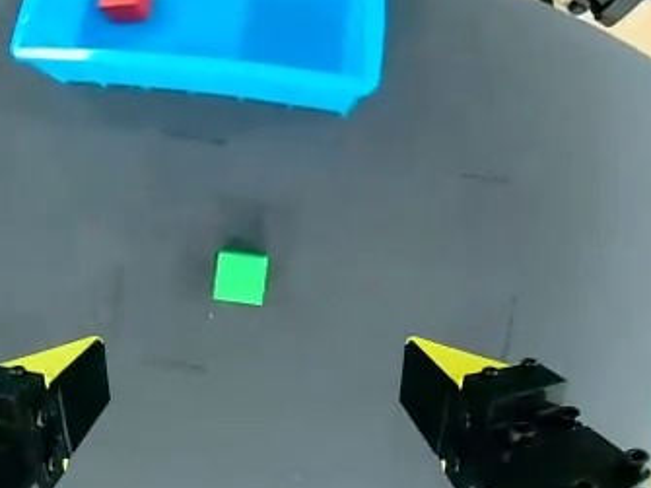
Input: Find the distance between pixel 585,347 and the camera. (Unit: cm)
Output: 31.9 cm
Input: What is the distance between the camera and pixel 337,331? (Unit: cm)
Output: 28.1 cm
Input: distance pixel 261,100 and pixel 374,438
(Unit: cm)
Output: 26.1 cm
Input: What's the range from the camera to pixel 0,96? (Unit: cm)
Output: 23.1 cm
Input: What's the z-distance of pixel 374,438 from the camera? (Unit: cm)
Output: 29.1 cm
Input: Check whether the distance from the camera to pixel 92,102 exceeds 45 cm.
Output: No
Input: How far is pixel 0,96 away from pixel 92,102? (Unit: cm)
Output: 8.8 cm
